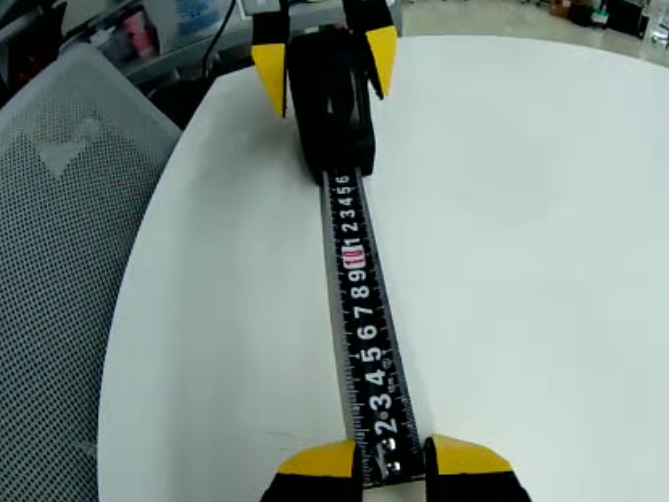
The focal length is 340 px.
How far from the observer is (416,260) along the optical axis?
169 mm

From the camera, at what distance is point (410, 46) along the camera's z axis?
0.359 m

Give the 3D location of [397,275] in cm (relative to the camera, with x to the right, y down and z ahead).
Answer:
(3.1, 1.2, 16.6)

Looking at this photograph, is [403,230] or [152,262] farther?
[152,262]

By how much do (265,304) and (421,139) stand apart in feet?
0.511

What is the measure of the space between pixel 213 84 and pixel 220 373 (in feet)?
1.238

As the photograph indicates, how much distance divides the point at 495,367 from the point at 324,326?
80mm

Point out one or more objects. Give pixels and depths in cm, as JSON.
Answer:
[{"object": "case", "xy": [331, 107], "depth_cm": 18.1}, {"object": "blade", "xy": [360, 318], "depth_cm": 14.6}]

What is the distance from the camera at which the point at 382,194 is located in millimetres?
203

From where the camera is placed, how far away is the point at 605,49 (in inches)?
83.41

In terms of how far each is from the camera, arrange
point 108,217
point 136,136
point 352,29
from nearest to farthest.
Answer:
point 352,29
point 108,217
point 136,136

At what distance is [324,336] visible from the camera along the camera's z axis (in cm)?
15.4

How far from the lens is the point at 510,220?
174 millimetres

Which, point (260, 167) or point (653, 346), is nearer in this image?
point (653, 346)

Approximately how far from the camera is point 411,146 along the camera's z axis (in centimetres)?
22.8

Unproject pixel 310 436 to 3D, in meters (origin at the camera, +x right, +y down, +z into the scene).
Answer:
(-0.013, 0.076, 0.127)

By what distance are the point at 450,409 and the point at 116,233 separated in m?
0.274

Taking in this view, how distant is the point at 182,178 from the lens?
0.860 feet
